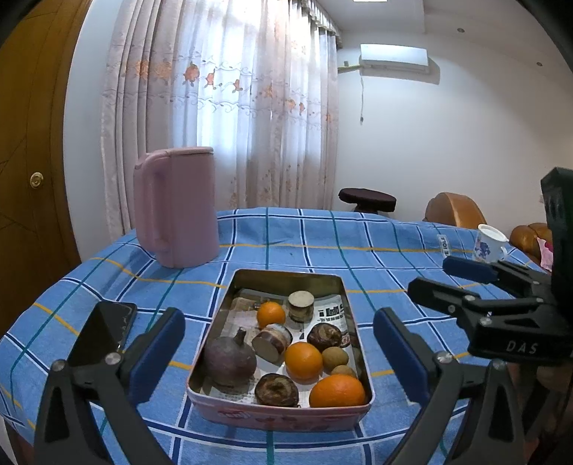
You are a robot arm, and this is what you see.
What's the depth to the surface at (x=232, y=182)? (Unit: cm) 131 cm
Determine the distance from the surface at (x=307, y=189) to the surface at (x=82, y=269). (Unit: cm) 209 cm
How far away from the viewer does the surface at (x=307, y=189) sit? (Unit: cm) 222 cm
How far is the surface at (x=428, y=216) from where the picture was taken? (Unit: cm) 192 cm
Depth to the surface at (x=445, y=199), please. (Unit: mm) 1410 mm
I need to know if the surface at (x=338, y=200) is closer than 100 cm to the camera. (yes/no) no
